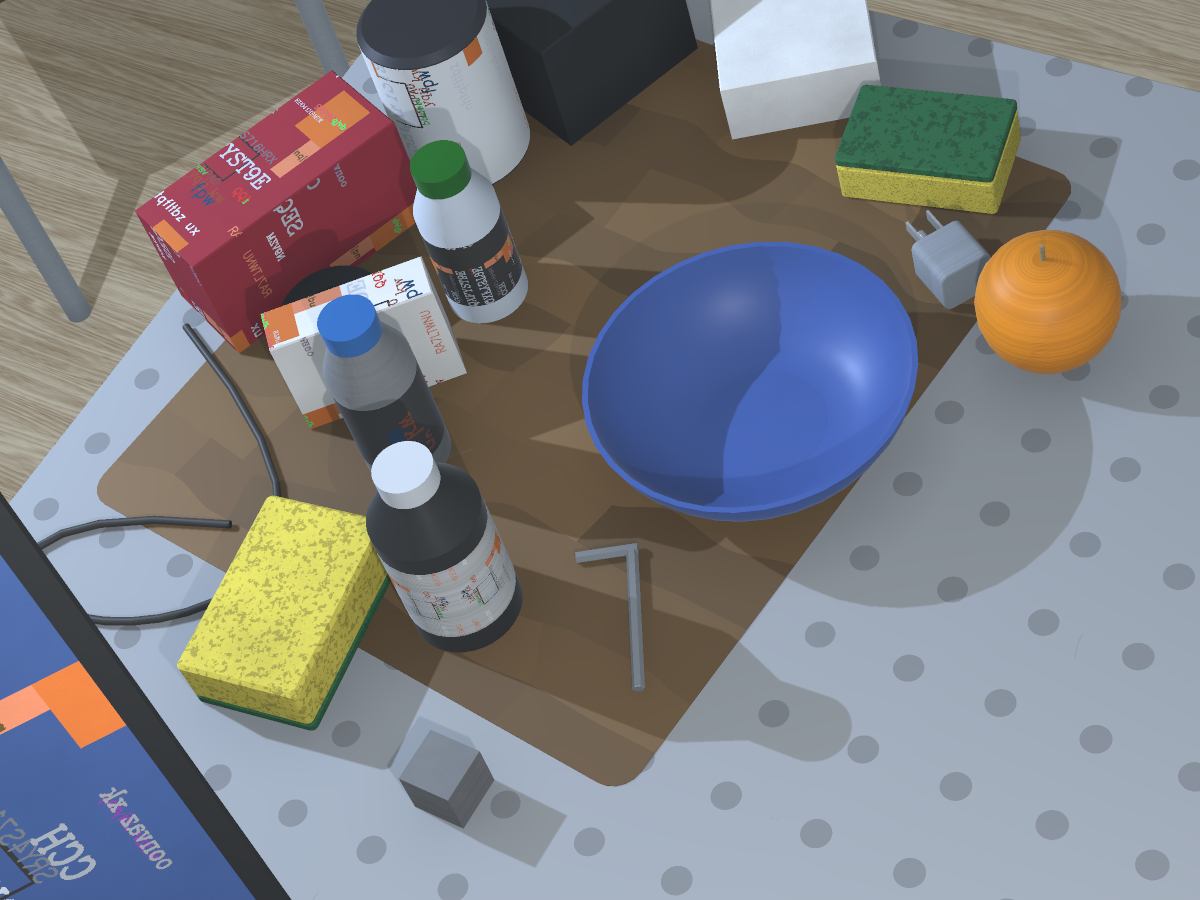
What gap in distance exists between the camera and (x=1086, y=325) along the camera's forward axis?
3.939 feet

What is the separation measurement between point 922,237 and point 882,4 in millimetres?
1526

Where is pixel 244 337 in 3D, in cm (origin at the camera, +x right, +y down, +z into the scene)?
(-19.8, -6.3, 136.9)

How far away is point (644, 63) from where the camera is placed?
1414 millimetres

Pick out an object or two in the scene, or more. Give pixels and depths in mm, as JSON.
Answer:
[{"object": "bowl", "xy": [751, 380], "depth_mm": 1280}]

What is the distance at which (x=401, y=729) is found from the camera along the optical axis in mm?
1205

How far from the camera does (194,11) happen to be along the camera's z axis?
3.021m

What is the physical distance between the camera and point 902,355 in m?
1.230

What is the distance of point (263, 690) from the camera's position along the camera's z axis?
1.195 m

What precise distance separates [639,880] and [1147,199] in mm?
461

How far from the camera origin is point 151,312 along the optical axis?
2736mm

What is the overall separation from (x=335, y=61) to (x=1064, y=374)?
1590mm

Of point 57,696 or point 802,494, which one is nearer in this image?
point 57,696

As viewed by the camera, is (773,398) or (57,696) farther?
(773,398)

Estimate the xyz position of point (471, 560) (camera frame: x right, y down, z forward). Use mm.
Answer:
(-61, 53, 1172)

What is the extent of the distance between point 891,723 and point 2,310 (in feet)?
6.080

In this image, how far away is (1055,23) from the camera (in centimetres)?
269.8
